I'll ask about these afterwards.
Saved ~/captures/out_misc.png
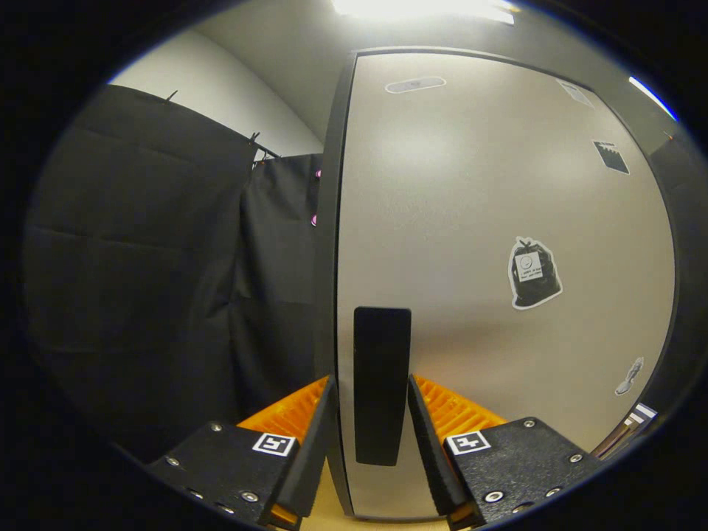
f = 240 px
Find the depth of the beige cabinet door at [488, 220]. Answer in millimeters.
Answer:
155mm
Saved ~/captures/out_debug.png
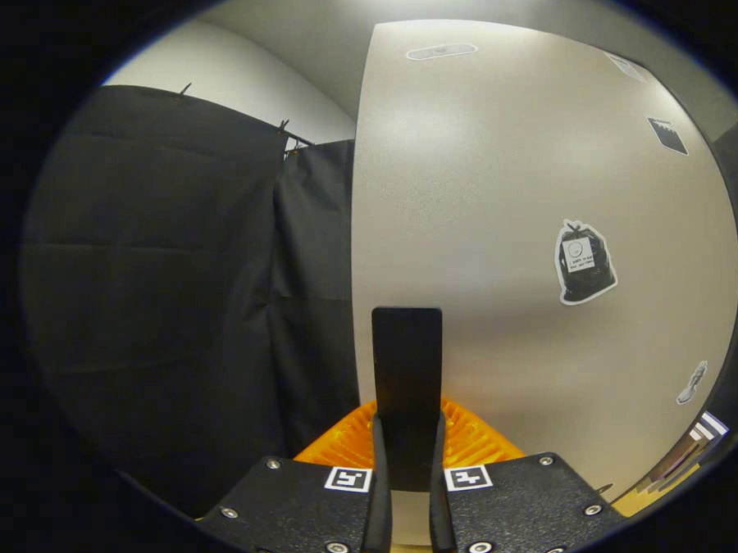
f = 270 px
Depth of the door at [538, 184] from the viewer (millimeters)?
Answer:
139mm
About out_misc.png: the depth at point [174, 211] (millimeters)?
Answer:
751mm
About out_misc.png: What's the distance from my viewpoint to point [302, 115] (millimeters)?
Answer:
2204mm
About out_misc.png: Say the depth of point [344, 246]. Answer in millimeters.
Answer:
181mm
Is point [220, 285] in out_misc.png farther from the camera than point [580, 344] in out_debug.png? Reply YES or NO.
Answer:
YES
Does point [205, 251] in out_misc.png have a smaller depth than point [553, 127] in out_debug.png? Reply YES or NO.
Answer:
NO
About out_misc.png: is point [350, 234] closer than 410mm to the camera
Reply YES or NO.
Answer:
YES
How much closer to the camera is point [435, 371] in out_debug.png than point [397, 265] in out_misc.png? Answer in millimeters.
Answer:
55mm
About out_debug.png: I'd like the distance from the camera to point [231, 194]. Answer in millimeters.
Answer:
970mm
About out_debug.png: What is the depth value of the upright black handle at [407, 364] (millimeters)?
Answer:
116mm
